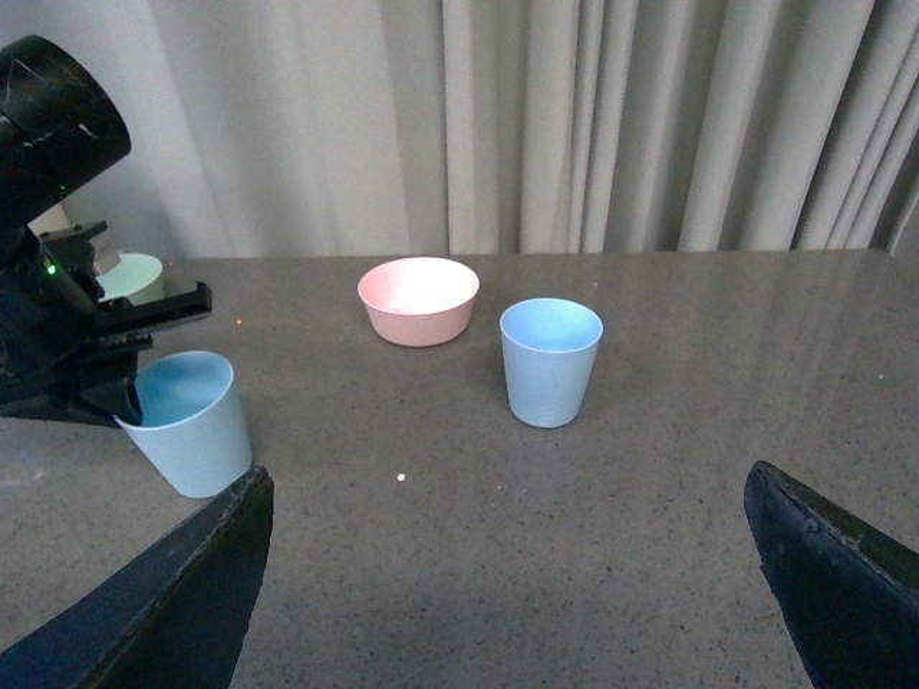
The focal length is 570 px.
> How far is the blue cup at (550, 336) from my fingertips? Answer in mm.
385 mm
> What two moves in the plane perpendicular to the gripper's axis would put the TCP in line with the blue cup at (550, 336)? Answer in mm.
right: 66 mm, then down: 159 mm
